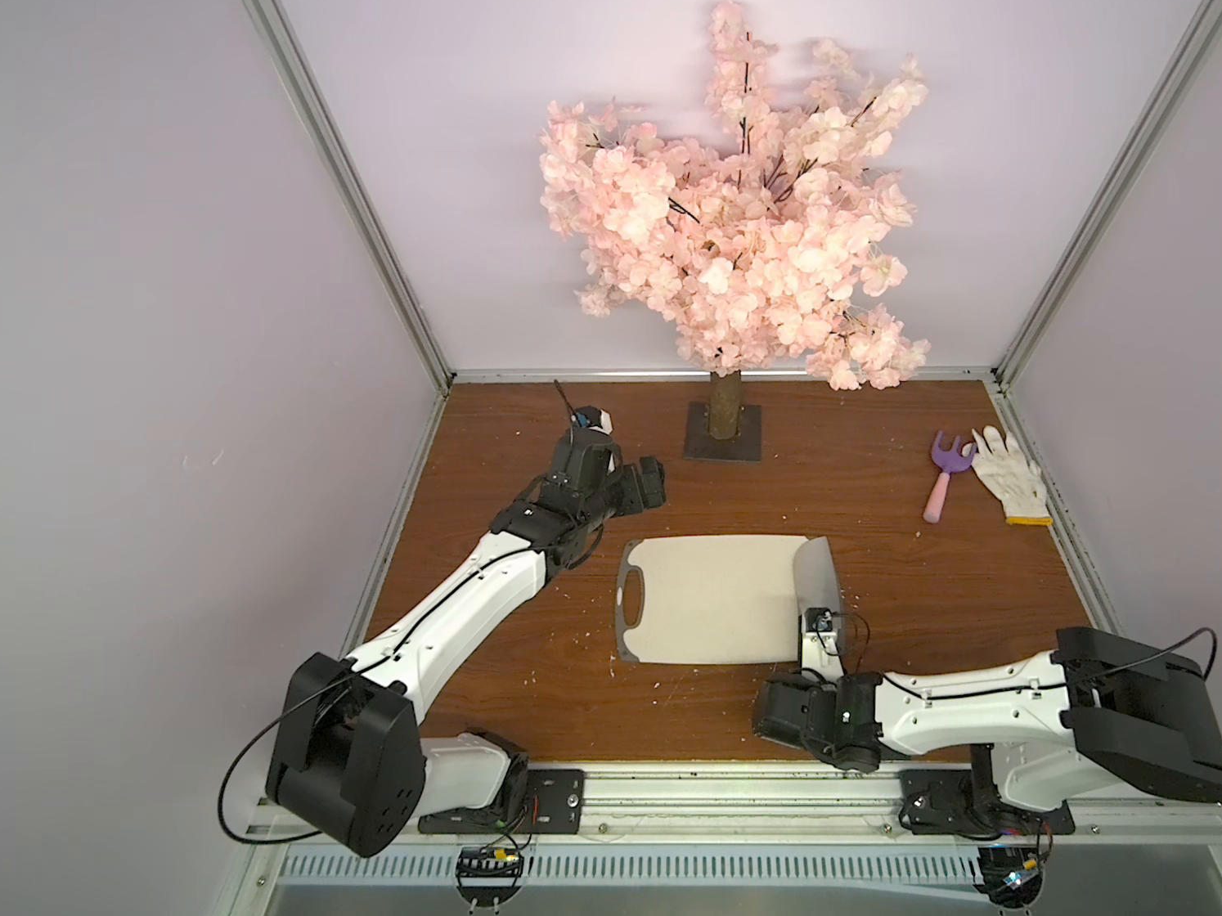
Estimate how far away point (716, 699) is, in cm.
84.0
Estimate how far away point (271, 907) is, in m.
0.698
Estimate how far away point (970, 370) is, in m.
1.268
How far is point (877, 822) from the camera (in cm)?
74.0
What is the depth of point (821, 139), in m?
0.674
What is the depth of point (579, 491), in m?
0.640
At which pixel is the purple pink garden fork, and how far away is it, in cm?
(953, 460), 107.5 cm
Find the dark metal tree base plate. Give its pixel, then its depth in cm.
(699, 442), 112.5 cm
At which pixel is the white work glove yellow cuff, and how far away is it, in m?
(1020, 485), 1.054 m
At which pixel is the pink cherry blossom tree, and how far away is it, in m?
(765, 237), 0.659 m
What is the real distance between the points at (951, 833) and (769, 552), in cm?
42.8
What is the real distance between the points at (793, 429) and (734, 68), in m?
0.621
